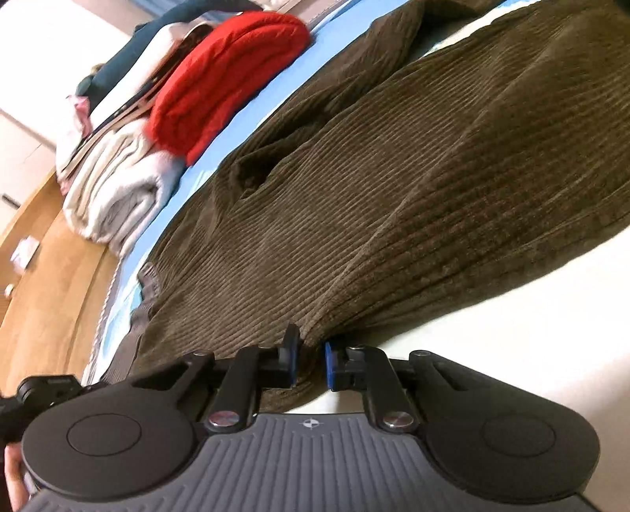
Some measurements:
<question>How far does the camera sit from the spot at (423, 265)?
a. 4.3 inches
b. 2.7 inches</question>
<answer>a</answer>
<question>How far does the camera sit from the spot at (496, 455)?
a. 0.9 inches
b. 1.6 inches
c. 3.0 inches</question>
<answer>b</answer>
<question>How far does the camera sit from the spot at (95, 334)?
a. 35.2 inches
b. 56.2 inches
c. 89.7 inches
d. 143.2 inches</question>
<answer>a</answer>
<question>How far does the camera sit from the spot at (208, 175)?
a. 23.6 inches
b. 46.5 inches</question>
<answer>a</answer>
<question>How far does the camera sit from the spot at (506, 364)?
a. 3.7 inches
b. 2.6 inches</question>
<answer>a</answer>
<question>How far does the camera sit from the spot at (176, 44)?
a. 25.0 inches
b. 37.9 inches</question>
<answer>a</answer>
